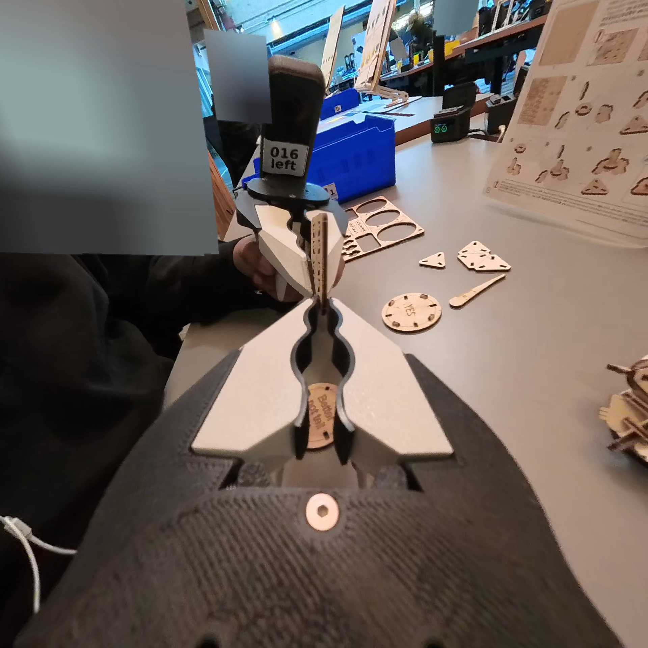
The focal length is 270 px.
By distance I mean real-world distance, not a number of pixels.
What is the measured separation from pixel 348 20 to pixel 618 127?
6.960 meters

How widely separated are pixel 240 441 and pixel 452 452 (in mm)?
51

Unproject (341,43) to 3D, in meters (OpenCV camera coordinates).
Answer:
(0.322, -5.101, 4.948)

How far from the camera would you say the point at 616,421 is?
0.427ft

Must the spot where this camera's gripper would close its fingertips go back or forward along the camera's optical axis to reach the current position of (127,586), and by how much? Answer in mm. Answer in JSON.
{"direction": "back", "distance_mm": 111}

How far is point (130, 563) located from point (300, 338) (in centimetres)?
7.0

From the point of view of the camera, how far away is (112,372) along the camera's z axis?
0.844ft

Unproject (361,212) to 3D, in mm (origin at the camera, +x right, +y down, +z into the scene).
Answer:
(65, -195, 473)

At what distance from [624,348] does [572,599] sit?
203mm

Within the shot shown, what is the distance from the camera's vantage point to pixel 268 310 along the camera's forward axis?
1.103ft

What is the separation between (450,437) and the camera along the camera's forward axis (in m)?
0.067

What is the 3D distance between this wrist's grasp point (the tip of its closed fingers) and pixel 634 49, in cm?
31.8

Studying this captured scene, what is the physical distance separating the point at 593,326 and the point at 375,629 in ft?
0.795

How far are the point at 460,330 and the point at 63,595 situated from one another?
0.790ft

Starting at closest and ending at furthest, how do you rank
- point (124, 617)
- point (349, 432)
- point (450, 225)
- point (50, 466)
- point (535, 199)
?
point (124, 617) → point (349, 432) → point (50, 466) → point (535, 199) → point (450, 225)

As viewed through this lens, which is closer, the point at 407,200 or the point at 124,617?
the point at 124,617

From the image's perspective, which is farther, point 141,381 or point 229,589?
point 141,381

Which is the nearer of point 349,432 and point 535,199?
point 349,432

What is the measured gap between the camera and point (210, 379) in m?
0.083

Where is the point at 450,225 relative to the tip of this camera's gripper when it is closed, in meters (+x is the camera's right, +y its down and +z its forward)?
(0.163, -0.113, 0.200)

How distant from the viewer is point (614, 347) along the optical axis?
0.578ft

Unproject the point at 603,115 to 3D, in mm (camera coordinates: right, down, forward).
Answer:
(242, -181, 235)

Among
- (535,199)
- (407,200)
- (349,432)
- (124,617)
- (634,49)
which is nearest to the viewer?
(124,617)

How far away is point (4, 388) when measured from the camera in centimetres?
18.9

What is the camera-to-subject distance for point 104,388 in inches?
9.02

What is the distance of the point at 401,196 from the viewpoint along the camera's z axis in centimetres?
47.3

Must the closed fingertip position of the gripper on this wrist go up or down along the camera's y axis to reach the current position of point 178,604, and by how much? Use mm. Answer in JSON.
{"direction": "down", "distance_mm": 55}
